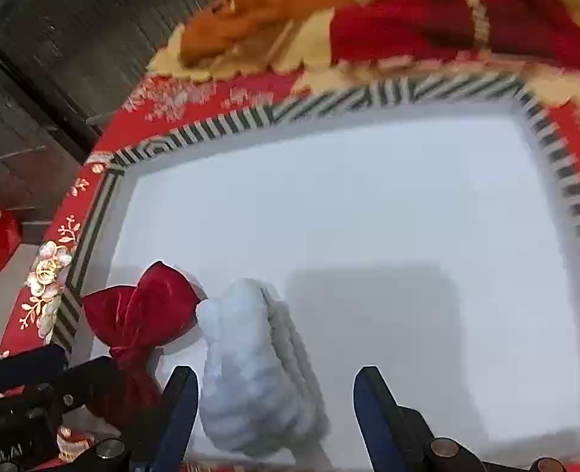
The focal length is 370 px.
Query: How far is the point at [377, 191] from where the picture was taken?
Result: 22.9 centimetres
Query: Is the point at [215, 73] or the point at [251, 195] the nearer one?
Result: the point at [251, 195]
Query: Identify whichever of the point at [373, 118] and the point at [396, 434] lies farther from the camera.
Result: the point at [373, 118]
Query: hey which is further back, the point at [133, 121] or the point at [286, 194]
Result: the point at [133, 121]
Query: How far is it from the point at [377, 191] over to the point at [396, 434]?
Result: 17.1 centimetres
